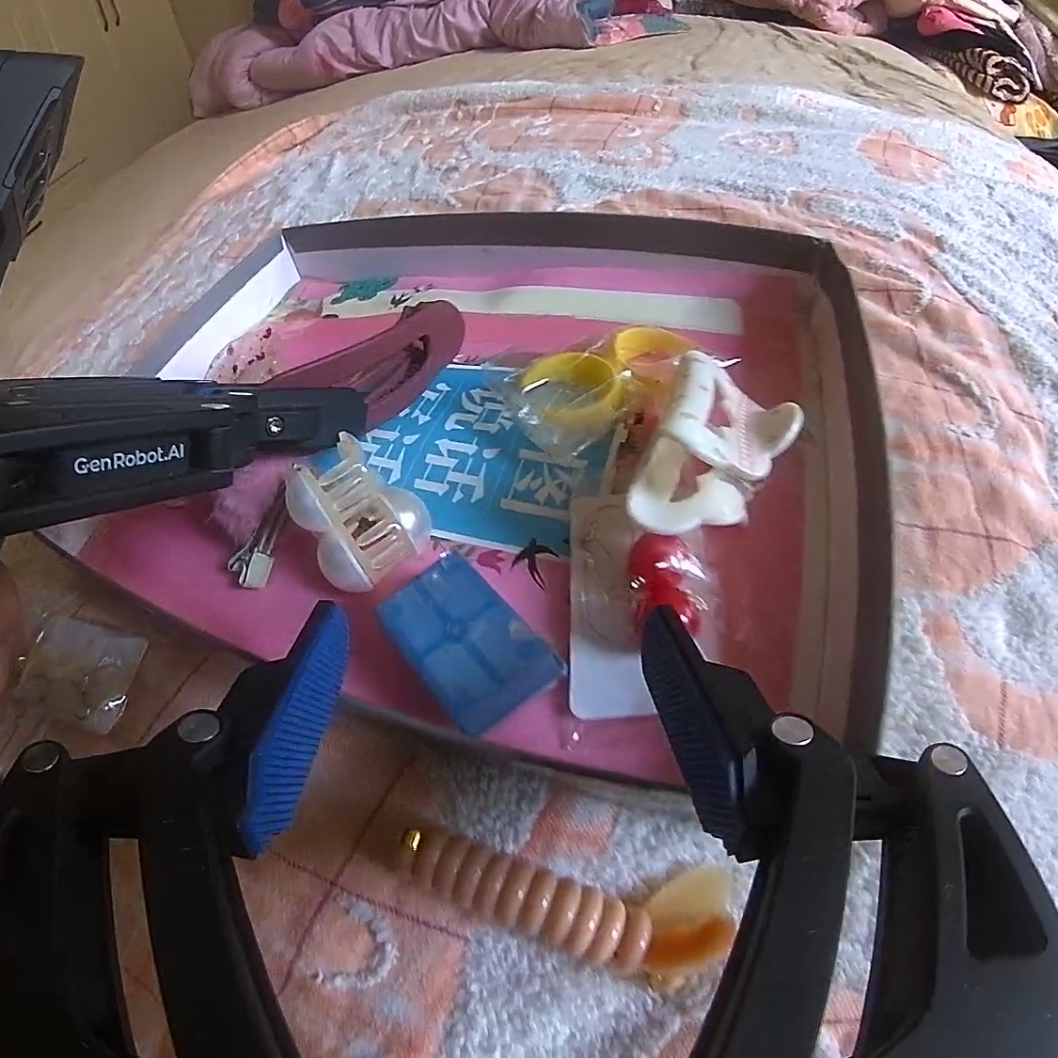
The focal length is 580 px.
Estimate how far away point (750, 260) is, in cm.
23.0
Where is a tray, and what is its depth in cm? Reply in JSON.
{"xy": [805, 576], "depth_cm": 15.2}
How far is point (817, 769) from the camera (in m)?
0.062
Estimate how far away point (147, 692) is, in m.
0.162
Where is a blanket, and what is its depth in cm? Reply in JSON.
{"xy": [951, 249], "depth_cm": 25.1}
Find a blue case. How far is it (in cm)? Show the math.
Location: (481, 660)
Endpoints: (421, 677), (510, 608)
Size in the image = √((510 − 421)² + (677 − 608)²) = 113 px
Real size ≈ 2.8 cm
Depth = focal length × real size / size in the image = 580 × 2.8 / 113 = 14.4 cm
